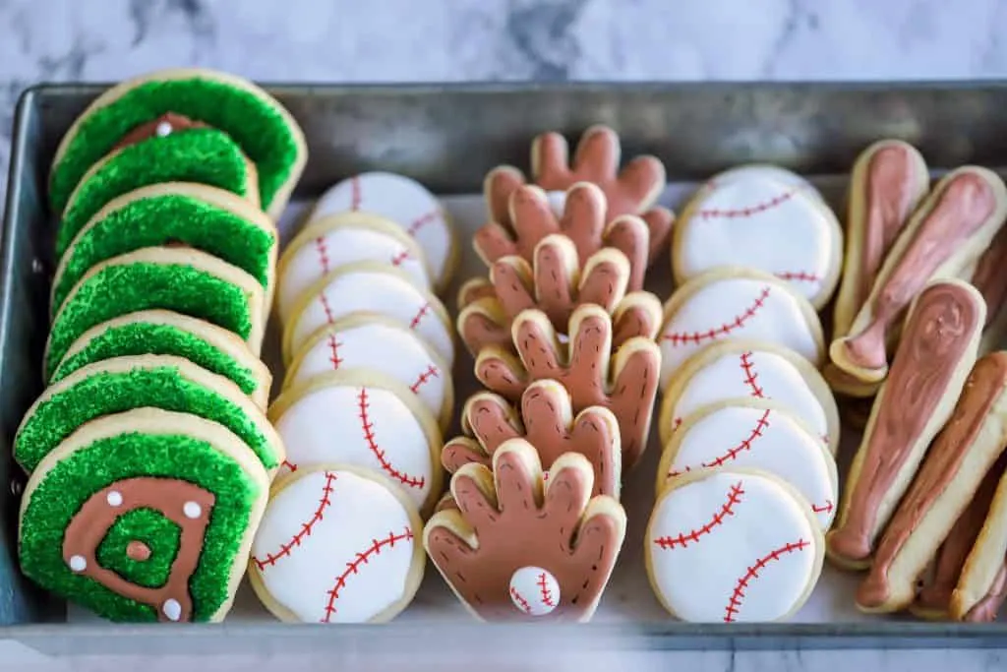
Seen from the camera, pixel [727, 275] lies at a depth of 80.4 centimeters.
The estimated depth of the decorated sugar cookie at [144, 517] from the camera is 73.9 centimeters.
The camera is separated from the baseball bat cookie at [908, 414] by 76.2 centimeters.
In this image, the depth of pixel [986, 576] is roughly 73.5 centimeters.
The real-world distance between the decorated sugar cookie at [144, 517] and the baseball bat cookie at [908, 414] is approximately 25.8 centimeters.
Along the camera's viewing axis, pixel [765, 540] is 73.9 centimeters out.
The estimated depth of pixel [802, 356] from the camera is 79.0 centimeters.
